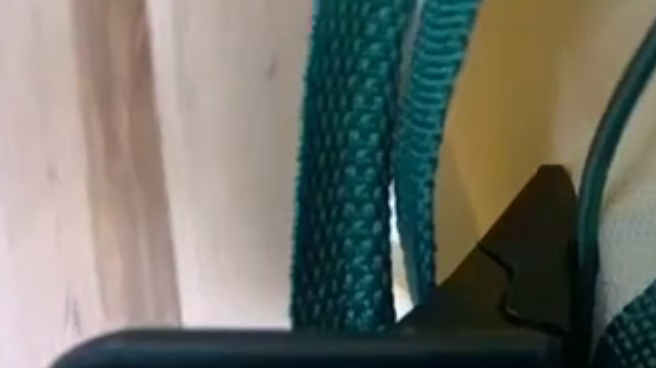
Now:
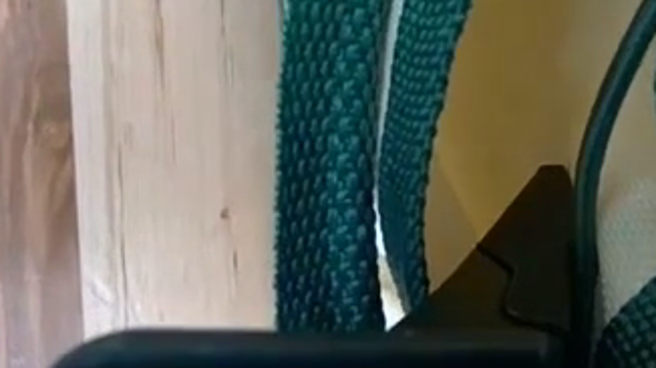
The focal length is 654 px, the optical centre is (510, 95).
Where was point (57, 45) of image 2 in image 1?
out of view
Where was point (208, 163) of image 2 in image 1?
[257, 24]
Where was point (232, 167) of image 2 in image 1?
[277, 29]
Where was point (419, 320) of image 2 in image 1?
on the gripper
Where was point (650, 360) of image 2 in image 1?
on the gripper
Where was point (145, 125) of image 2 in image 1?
out of view
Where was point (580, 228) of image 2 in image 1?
on the gripper
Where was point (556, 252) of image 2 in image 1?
on the gripper
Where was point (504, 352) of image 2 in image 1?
on the gripper
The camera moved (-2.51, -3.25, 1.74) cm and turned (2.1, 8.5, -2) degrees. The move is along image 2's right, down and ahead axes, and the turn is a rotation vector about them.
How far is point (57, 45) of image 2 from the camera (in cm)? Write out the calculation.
Match in image 1: out of view, so can't triangulate
Depth ~ 12.9 cm
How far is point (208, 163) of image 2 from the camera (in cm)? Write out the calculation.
Match in image 1: (257, 24)
Lens distortion: small
With the camera's turn undone = (257, 24) rotated by (-2.1, -8.5, 2) degrees = (141, 33)
Disparity in y = 33 - 163 = -130 px
Pixels from centre = 33 - 95 = -62 px
Depth = (focal length * move down - pixels from centre * move ahead) / disparity = (654 * (-3.25) - (-62) * 1.74) / (-130) = (-2125.5 - (-107.88)) / (-130) = -2017.62 / (-130) = 15.5 cm
